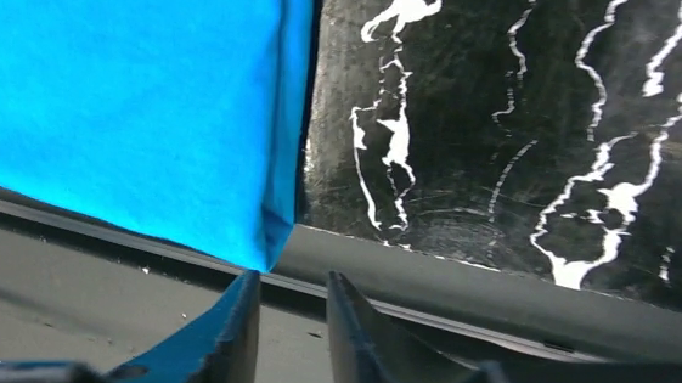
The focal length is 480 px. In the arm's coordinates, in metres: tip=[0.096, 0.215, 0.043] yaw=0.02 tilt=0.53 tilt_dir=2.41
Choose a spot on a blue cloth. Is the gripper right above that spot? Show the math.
Blue cloth: at (102, 71)
Where the gripper would land: (328, 232)
Gap right in the image ~ -0.078 m
Gap up in the image ~ 0.056 m
Image right, in the arm's axes = (cos(yaw), sin(yaw)) = (cos(0.02), sin(0.02)) = (1.000, 0.020)
Image up, in the arm's axes = (-sin(yaw), cos(yaw)) = (-0.020, 1.000)
Move = gap right * image right + gap up * image up = -0.078 * (1.000, 0.020) + 0.056 * (-0.020, 1.000) = (-0.079, 0.054) m
Target = tip + move = (0.096, 0.215) + (-0.079, 0.054) = (0.017, 0.269) m
Length of the move = sqrt((-0.079)**2 + 0.054**2) = 0.096 m
Lined up (within 0.02 m)? 0.096 >= 0.02, so no
